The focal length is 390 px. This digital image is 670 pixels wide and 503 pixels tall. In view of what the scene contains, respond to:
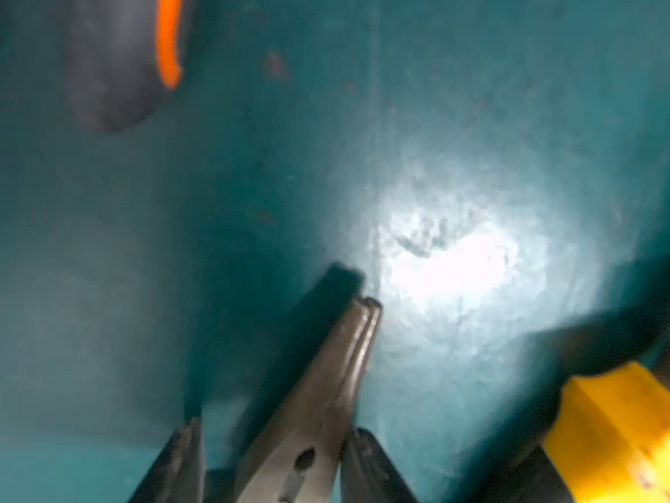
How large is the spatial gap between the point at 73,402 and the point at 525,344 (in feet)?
0.341

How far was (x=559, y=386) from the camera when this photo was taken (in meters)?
0.106

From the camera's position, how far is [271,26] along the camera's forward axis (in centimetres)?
5.8

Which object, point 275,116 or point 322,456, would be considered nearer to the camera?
point 275,116

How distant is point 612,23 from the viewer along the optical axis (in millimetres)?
68

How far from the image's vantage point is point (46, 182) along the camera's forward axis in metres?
0.063

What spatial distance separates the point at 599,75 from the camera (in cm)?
7.1

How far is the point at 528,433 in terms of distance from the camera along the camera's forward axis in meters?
0.112

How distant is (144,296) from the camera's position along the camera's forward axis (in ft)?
0.249

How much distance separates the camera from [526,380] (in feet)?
0.339

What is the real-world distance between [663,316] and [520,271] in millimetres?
38

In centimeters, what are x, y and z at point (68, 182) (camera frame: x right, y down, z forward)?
(-4.7, -1.2, 6.3)

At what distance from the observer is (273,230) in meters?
0.074

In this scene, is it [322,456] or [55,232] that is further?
[322,456]

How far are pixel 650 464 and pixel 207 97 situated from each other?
10.7 centimetres

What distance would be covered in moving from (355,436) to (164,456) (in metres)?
0.040

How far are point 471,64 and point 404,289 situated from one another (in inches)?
1.61

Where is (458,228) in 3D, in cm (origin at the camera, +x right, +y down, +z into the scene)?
(2.3, -0.4, 8.0)

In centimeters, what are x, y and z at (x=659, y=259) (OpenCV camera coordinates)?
(6.5, 0.1, 9.2)

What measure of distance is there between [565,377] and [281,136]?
0.087 metres
